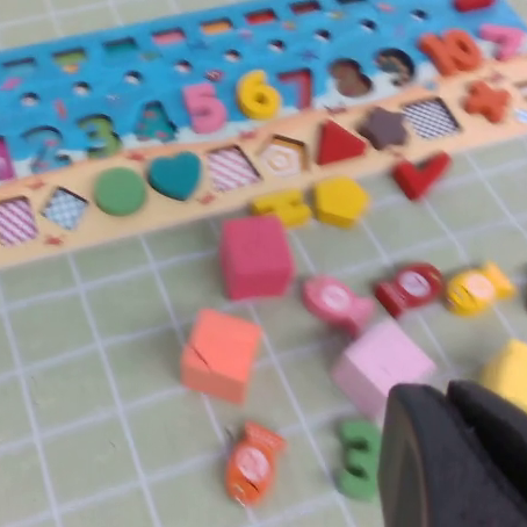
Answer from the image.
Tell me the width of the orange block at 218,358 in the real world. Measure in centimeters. roughly 3.7 centimeters
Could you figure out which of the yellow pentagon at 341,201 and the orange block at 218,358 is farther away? the yellow pentagon
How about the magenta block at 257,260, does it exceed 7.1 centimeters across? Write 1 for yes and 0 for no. 0
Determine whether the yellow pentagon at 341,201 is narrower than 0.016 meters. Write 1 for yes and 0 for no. 0
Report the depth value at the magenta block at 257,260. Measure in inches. roughly 16.5 inches
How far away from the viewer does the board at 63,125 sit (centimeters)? roughly 50.8 centimeters
